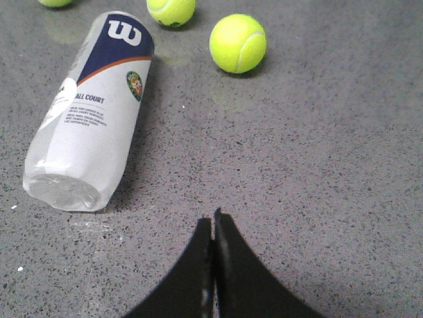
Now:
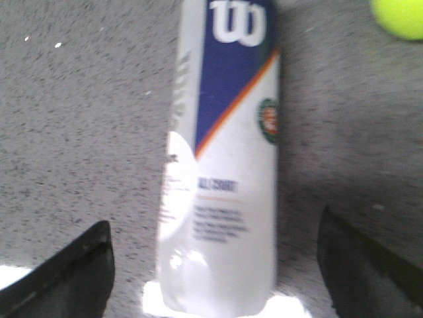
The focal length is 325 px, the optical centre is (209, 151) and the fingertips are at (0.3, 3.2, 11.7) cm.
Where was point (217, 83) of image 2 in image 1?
[103, 53]
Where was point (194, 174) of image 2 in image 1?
[74, 92]
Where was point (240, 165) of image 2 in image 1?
[109, 93]
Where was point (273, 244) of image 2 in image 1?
[125, 148]
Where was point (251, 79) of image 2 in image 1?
[127, 58]
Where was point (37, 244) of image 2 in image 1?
out of view
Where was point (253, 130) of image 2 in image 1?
[122, 81]
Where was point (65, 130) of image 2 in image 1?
out of view
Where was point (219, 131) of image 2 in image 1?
[98, 73]
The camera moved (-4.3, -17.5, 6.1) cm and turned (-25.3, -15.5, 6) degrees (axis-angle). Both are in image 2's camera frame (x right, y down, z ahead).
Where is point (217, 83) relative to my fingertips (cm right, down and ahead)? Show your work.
Same point in image 1: (103, 53)
Lens distortion: small
Corrected for the turn = (103, 53) rotated by (25.3, 15.5, -6) degrees = (161, -118)
Shift in y = -118 − 83 = -201 px
Pixels from centre = -118 − 151 = -269 px
Depth = (focal length × move down − pixels from centre × move ahead) / shift = (325 × (-17.5) − (-269) × 6.1) / (-201) = (-5687.5 − (-1640.9)) / (-201) = -4046.6 / (-201) = 20.1 cm
Right of the camera = (x − centre x) × depth / focal length = (217 − 209) × 20.1 / 325 = 0.5 cm
Down from the camera = (y − centre y) × depth / focal length = (83 − 151) × 20.1 / 325 = -4.2 cm
From the fingertips = (right, down, depth) − fingertips = (0.5, -4.2, 20.1) − (0.3, 3.2, 11.7) = (0.2, -7.4, 8.4) cm
If I closed now, would that point be between the fingertips? no
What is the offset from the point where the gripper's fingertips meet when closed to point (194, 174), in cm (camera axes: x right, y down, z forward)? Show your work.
Same point in image 1: (74, 92)
Lens distortion: small
Corrected for the turn = (74, 92) rotated by (25.3, 15.5, -6) degrees = (141, -56)
Shift in y = -56 − 174 = -230 px
Pixels from centre = -56 − 151 = -207 px
Depth = (focal length × move down − pixels from centre × move ahead) / shift = (325 × (-17.5) − (-207) × 6.1) / (-230) = (-5687.5 − (-1262.7)) / (-230) = -4424.8 / (-230) = 19.2 cm
Right of the camera = (x − centre x) × depth / focal length = (194 − 209) × 19.2 / 325 = -0.9 cm
Down from the camera = (y − centre y) × depth / focal length = (174 − 151) × 19.2 / 325 = 1.4 cm
From the fingertips = (right, down, depth) − fingertips = (-0.9, 1.4, 19.2) − (0.3, 3.2, 11.7) = (-1.2, -1.8, 7.5) cm
If I closed now, would that point be between the fingertips? no
